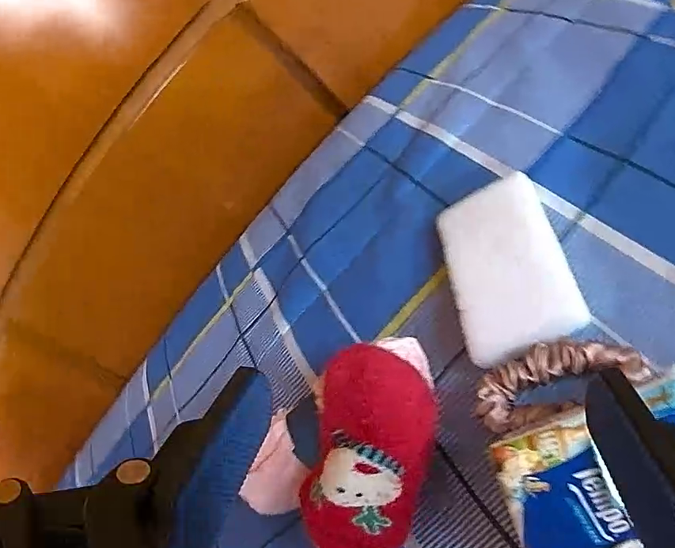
- sensor-to-spot at (508, 137) distance: 27.1 cm
- line length the spot at (71, 284) to the spot at (566, 341): 43.8 cm
- camera depth of the spot at (71, 284): 43.2 cm
- distance from camera to the spot at (463, 183): 27.9 cm
